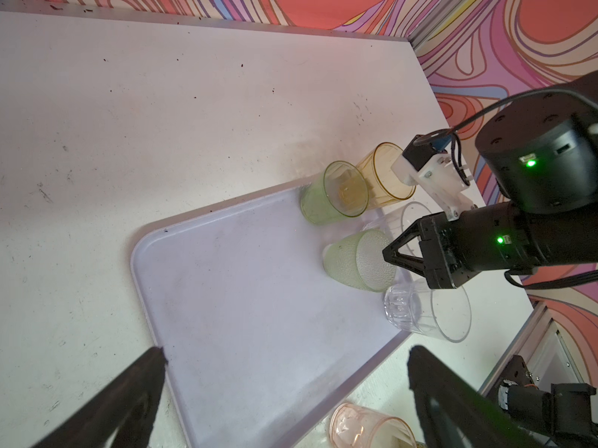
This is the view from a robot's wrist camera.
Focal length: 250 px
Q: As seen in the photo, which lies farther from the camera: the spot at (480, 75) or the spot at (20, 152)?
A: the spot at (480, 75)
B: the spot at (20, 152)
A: A
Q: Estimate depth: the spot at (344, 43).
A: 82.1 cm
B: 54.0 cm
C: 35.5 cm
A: B
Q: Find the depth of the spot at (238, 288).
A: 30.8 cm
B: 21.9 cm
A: A
